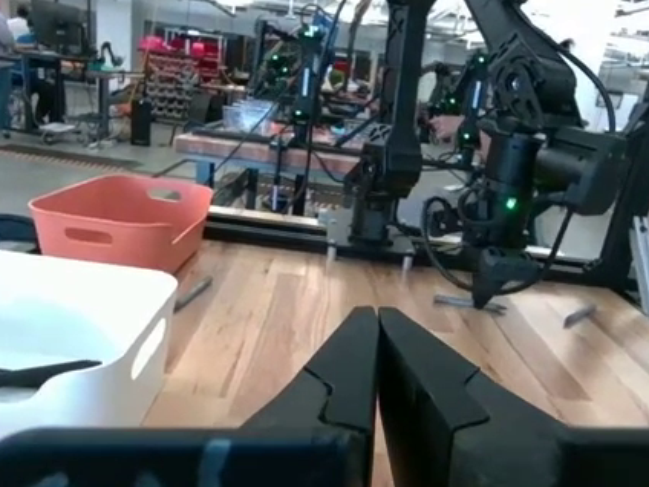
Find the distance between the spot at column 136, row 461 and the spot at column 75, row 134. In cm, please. Roughly 564 cm
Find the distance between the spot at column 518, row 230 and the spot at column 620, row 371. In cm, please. Roughly 17 cm
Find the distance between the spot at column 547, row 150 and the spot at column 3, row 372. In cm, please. Roughly 52 cm
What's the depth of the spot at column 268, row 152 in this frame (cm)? Roughly 172 cm
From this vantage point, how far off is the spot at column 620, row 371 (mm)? Roughly 484 mm
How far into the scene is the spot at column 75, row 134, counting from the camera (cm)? Roughly 499 cm
